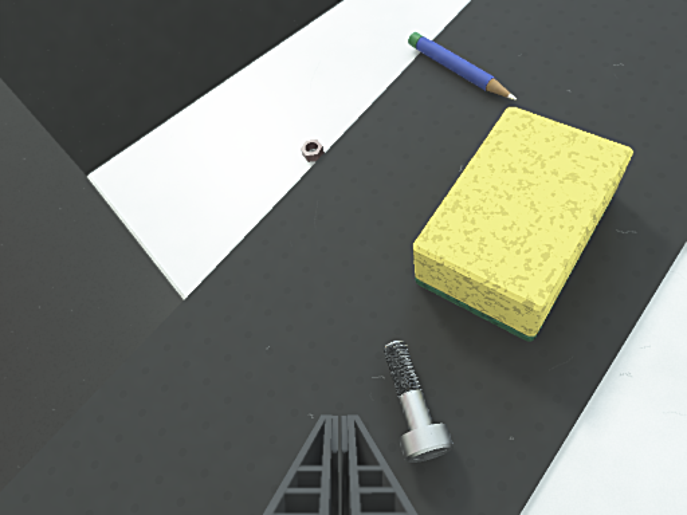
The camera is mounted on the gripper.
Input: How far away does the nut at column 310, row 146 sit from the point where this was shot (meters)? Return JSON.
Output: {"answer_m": 0.363}
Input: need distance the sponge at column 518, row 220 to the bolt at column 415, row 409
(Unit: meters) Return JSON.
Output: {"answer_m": 0.102}
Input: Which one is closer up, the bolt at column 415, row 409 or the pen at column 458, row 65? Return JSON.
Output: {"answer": "bolt"}
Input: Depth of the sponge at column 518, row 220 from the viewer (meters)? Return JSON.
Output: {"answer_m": 0.268}
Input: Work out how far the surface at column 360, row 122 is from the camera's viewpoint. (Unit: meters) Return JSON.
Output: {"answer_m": 0.367}
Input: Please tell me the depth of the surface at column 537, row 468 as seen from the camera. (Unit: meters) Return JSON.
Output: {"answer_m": 0.249}
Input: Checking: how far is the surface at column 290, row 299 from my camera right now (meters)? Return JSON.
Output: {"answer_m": 0.310}
